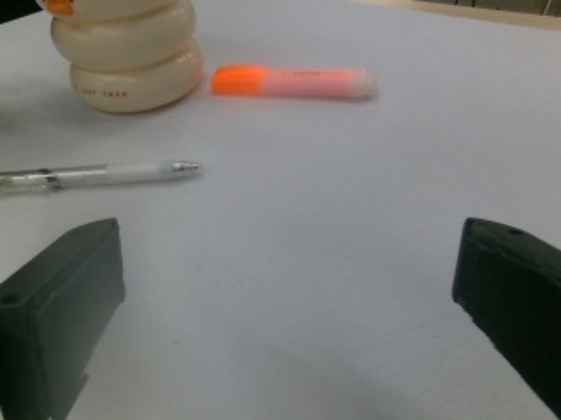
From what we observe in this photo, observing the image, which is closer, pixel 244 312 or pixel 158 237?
pixel 244 312

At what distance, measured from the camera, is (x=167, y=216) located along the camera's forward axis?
0.641ft

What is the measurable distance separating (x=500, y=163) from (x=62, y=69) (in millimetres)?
366

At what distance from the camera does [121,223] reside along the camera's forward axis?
0.634ft

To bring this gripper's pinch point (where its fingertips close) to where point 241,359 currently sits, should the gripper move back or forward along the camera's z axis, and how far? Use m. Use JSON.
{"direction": "forward", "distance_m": 0.027}

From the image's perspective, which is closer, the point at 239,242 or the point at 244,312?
the point at 244,312

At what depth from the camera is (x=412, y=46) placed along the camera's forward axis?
334mm

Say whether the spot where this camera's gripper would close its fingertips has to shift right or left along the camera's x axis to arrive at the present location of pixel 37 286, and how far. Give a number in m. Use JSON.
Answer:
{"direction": "left", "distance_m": 0.041}

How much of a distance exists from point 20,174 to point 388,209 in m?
0.207

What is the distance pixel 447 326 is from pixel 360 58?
243mm

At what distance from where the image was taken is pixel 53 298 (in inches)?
2.40

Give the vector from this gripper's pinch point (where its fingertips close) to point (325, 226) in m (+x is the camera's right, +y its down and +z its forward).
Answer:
(0.021, 0.002, 0.074)

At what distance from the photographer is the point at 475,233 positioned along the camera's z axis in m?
0.090

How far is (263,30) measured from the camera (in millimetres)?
380

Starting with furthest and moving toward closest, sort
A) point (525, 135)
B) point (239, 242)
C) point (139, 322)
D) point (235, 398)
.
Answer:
point (525, 135) > point (239, 242) > point (139, 322) > point (235, 398)

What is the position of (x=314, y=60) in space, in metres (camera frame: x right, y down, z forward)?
(0.028, -0.127, 0.325)

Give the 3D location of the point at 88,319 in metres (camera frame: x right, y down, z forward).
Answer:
(-0.038, 0.022, 0.072)

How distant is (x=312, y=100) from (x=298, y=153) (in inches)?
2.48

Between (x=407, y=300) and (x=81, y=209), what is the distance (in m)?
0.171

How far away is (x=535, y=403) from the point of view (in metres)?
0.128

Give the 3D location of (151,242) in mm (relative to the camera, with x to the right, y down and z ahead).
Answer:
(-63, 16, 183)

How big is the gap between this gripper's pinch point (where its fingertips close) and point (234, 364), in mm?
59

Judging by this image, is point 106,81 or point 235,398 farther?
point 106,81

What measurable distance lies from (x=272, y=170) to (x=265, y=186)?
1.4 cm

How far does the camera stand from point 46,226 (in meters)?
0.193

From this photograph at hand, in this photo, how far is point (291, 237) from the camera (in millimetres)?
183

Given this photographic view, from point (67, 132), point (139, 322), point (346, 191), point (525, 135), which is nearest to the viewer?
point (139, 322)
